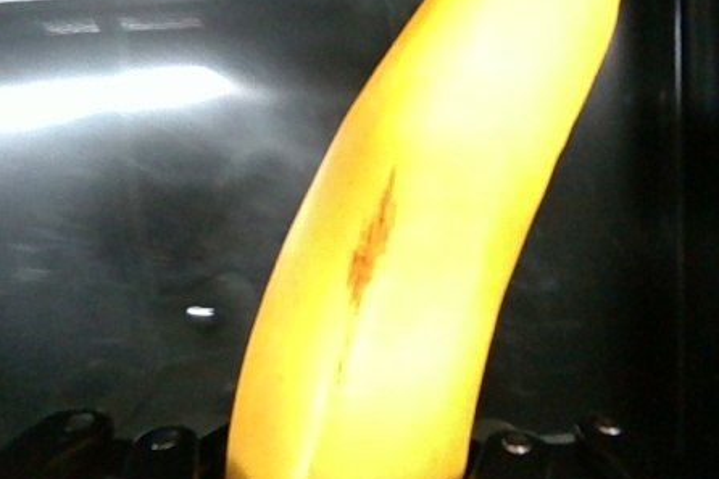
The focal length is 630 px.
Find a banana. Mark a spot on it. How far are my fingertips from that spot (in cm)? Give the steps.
Where the fingertips would meet: at (351, 409), depth: about 16.4 cm
Banana: at (418, 265), depth: about 10.3 cm
Forward = object depth - fingertip depth = 10.3 - 16.4 = -6.1 cm
Right of the fingertips: about 1.5 cm
Down from the fingertips: about -4.7 cm
Distance = sqrt(forward^2 + right^2 + down^2) = sqrt((-6.1)^2 + 1.5^2 + (-4.7)^2) = 7.8 cm
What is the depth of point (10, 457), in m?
0.108
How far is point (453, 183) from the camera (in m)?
0.106
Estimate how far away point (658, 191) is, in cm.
18.7
